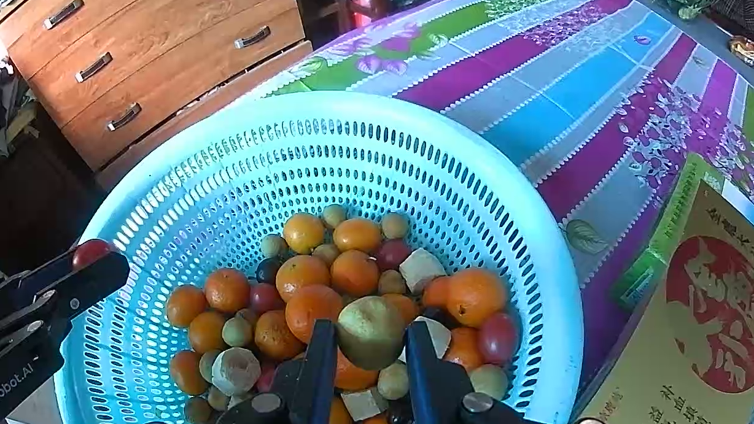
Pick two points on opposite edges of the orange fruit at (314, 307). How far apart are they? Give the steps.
Actual size ≈ 4.0 cm
Opposite edges: (289, 327), (335, 292)
Size in the image = √((335 − 289)² + (327 − 292)²) = 58 px
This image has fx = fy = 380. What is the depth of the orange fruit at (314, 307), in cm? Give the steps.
Distance from the camera = focal length × actual size / size in the image = 380 × 4.0 / 58 = 26.2 cm
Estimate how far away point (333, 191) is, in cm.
33.0
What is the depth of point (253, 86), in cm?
102.4
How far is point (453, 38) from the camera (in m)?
0.494
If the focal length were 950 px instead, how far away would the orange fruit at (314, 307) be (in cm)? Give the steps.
Distance from the camera = focal length × actual size / size in the image = 950 × 4.0 / 58 = 65.5 cm
